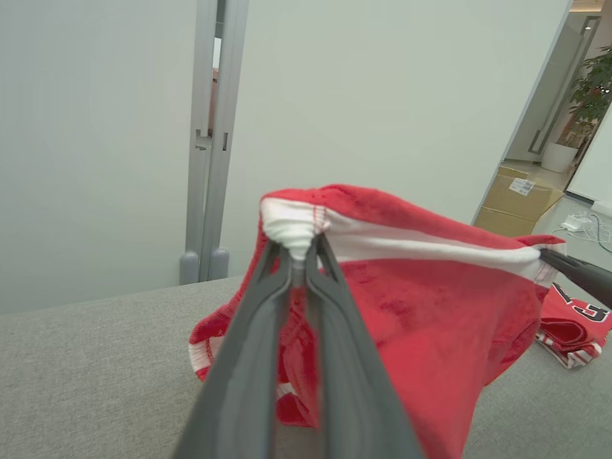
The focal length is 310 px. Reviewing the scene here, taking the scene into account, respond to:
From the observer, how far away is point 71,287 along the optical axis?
564 mm

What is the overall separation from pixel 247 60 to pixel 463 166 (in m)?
0.763

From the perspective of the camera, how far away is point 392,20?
639 mm

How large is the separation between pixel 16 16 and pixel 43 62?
0.060 m

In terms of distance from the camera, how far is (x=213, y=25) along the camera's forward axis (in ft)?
1.582

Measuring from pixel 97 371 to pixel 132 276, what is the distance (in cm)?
41.0

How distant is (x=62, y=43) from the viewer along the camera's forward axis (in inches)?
15.59

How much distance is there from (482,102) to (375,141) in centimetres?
39.2

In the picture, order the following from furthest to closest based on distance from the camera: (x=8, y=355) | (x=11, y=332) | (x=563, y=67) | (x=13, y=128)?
(x=563, y=67)
(x=13, y=128)
(x=11, y=332)
(x=8, y=355)

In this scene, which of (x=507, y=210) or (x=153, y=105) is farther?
(x=507, y=210)

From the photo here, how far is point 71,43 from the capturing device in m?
0.401

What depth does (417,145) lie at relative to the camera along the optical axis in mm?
855

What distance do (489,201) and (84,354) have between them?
1.374 metres

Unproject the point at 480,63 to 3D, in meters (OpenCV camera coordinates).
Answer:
(0.464, -0.442, 0.823)

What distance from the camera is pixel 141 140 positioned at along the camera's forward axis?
0.508 m

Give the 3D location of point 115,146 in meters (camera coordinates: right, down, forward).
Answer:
(-0.319, -0.138, 0.493)

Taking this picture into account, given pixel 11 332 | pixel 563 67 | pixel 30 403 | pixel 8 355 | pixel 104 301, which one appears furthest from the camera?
pixel 563 67

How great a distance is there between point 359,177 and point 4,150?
700mm

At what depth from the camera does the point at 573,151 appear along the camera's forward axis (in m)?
3.946

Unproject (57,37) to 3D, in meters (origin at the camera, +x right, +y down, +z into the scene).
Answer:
(-0.346, -0.268, 0.390)

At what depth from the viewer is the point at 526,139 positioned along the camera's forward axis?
400.9 cm

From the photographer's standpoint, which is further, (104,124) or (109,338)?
(104,124)
